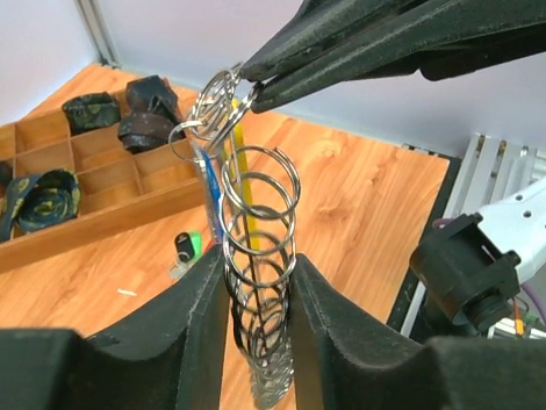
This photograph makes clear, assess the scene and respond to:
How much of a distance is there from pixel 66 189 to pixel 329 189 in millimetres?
359

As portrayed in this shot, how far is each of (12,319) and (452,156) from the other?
24.96 inches

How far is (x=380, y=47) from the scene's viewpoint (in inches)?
4.09

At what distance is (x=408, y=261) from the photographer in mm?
556

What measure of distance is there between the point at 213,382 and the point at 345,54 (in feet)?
0.277

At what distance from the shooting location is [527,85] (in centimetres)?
60.3

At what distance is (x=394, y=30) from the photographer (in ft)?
0.338

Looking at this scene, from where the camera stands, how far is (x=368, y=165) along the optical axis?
66.4 cm

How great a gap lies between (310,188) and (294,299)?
528 millimetres

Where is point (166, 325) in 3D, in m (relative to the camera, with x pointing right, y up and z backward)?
(-0.019, -0.022, -0.083)

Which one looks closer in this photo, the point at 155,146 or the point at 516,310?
the point at 516,310

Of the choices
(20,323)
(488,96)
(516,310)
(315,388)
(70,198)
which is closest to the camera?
(315,388)

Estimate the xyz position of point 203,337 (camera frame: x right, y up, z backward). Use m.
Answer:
(-0.014, -0.026, -0.089)

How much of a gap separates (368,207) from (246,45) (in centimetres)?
35.5

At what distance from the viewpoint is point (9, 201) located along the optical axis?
58.0 cm

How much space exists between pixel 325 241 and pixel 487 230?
0.732 feet

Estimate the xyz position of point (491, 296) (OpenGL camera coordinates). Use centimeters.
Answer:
(18.3, -7.7, -38.3)

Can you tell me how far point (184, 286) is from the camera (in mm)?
106

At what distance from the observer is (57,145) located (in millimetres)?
670

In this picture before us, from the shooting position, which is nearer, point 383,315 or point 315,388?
point 315,388

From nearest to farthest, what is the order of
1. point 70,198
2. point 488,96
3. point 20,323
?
point 20,323 → point 70,198 → point 488,96

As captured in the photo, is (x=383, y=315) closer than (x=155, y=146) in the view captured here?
Yes

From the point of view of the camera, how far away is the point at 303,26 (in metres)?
0.109
